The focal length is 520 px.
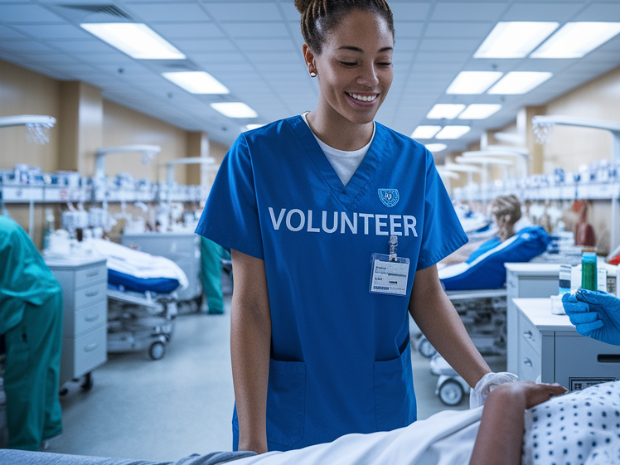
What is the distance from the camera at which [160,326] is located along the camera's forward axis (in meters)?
4.99

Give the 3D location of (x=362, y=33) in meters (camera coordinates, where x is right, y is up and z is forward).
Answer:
(0.11, 0.40, 1.01)

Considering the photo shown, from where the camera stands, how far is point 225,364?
4.57 m

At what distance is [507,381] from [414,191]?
1.53ft

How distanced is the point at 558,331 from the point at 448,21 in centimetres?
321

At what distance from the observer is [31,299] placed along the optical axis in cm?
307

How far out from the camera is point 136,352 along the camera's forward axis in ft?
17.0

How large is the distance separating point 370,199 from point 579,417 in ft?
1.99

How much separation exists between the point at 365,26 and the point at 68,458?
39.9 inches

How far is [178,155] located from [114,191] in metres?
3.94

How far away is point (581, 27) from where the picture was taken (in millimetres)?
4380

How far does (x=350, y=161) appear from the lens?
48.5 inches

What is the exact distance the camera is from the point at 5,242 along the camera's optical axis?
10.1 feet

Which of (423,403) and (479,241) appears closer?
(423,403)

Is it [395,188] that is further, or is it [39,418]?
[39,418]

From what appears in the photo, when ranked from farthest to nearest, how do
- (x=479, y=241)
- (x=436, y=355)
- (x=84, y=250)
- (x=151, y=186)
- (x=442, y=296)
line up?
(x=151, y=186)
(x=479, y=241)
(x=84, y=250)
(x=436, y=355)
(x=442, y=296)

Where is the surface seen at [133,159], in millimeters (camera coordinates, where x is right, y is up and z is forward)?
(-2874, 1237, 9049)

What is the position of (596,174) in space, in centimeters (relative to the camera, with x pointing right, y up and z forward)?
(286, 57, 482)

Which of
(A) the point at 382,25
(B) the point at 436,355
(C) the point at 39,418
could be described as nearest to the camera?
(A) the point at 382,25

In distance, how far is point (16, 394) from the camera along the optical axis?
3.05m

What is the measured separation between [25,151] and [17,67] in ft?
3.10

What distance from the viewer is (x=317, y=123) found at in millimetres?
1233

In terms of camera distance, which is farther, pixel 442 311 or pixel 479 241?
pixel 479 241
